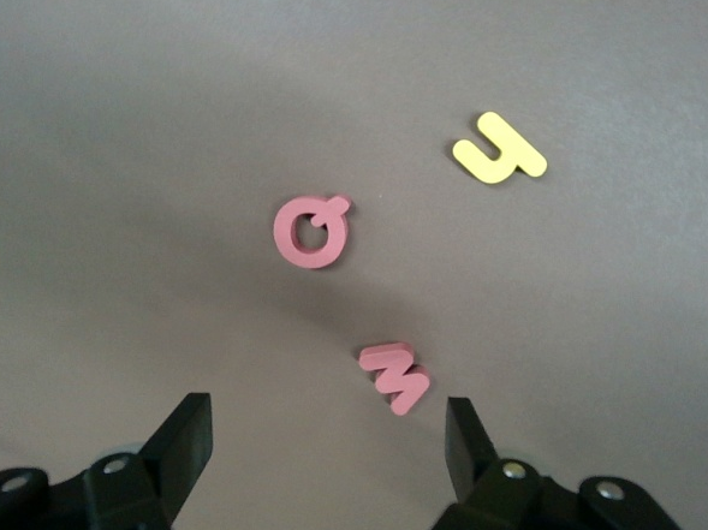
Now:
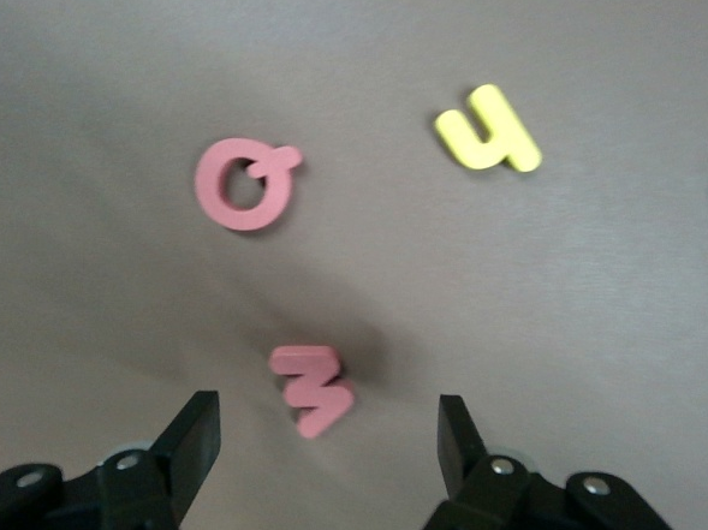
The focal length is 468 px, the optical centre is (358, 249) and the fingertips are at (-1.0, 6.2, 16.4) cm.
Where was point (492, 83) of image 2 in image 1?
[493, 109]
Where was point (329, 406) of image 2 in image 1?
[412, 389]
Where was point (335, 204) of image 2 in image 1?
[385, 232]
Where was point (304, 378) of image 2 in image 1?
[388, 371]
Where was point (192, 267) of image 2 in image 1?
[287, 300]
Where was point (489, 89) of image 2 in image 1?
[492, 115]
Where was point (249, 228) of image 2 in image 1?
[321, 265]
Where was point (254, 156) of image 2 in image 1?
[313, 210]
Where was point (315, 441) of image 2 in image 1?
[406, 417]
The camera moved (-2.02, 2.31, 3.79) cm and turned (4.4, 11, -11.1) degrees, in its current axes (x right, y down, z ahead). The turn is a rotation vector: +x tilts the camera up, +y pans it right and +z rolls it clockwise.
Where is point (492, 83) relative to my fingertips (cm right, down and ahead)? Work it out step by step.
Same point in image 1: (493, 109)
Lens distortion: small
Corrected for the turn = (493, 109) rotated by (-4.4, -11, 11.1) degrees = (418, 170)
Shift in y = 170 - 83 = 87 px
Pixels from centre = 170 - 249 = -79 px
Depth = (focal length * move down - pixels from centre * move ahead) / shift = (468 * 2.31 - (-79) * 3.79) / 87 = (1081.08 - (-299.41)) / 87 = 1380.49 / 87 = 15.9 cm
Right of the camera = (x - centre x) * depth / focal length = (492 - 358) * 15.9 / 468 = 4.6 cm
Down from the camera = (y - centre y) * depth / focal length = (83 - 249) * 15.9 / 468 = -5.6 cm
From the fingertips = (right, down, depth) - fingertips = (4.6, -5.6, 15.9) - (-1.0, 6.2, 16.4) = (5.6, -11.8, -0.5) cm
Would the fingertips close on that exact spot? no
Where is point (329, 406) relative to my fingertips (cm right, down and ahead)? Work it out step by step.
Same point in image 1: (412, 389)
Lens distortion: small
Corrected for the turn = (412, 389) rotated by (-4.4, -11, 11.1) degrees = (290, 429)
Shift in x = 290 - 329 = -39 px
Pixels from centre = 290 - 358 = -68 px
Depth = (focal length * move right - pixels from centre * move ahead) / shift = (468 * (-2.02) - (-68) * 3.79) / (-39) = (-945.36 - (-257.72)) / (-39) = -687.64 / (-39) = 17.6 cm
Right of the camera = (x - centre x) * depth / focal length = (329 - 358) * 17.6 / 468 = -1.1 cm
Down from the camera = (y - centre y) * depth / focal length = (406 - 249) * 17.6 / 468 = 5.9 cm
From the fingertips = (right, down, depth) - fingertips = (-1.1, 5.9, 17.6) - (-1.0, 6.2, 16.4) = (-0.1, -0.3, 1.2) cm
Would the fingertips close on that exact spot? maybe
